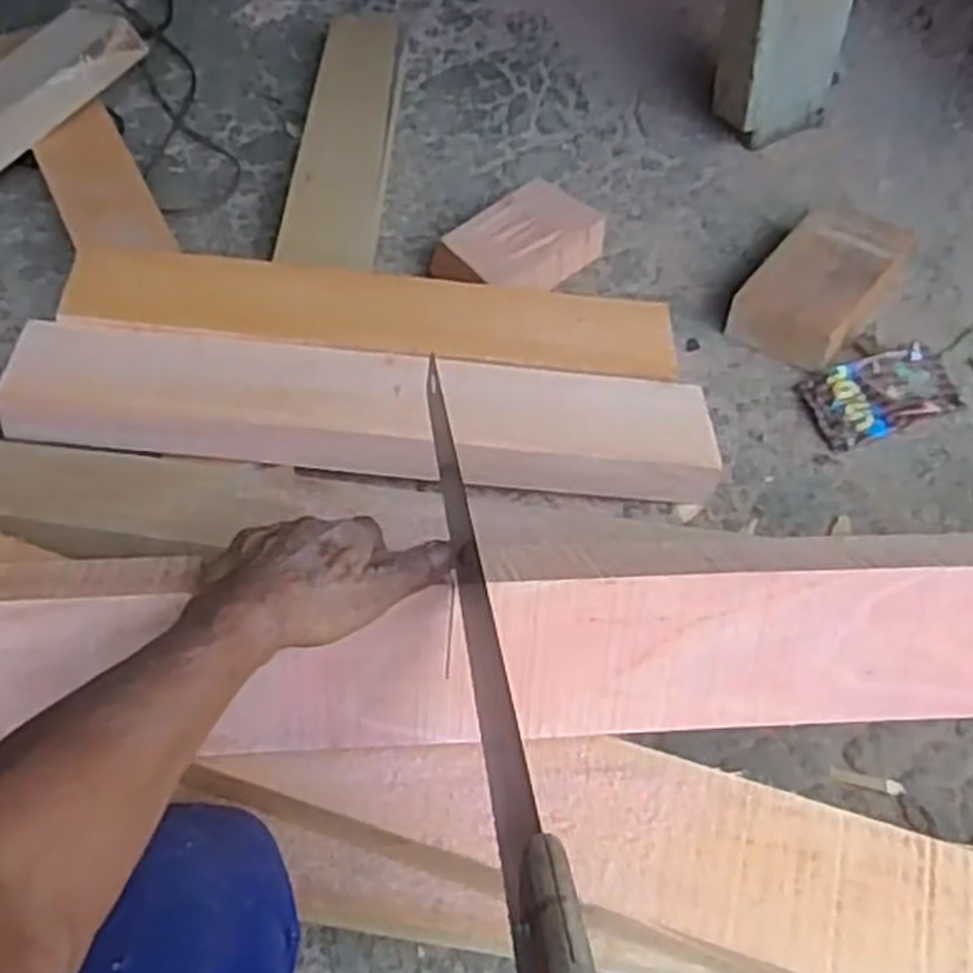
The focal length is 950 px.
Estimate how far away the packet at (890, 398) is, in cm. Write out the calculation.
Edges: (809, 420), (947, 369)
True span ≈ 16.5 cm
Apparent span = sqrt((947 - 809)^2 + (420 - 369)^2) = 147 px
Distance = focal length * true span / apparent span = 950 * 16.5 / 147 = 106.6 cm
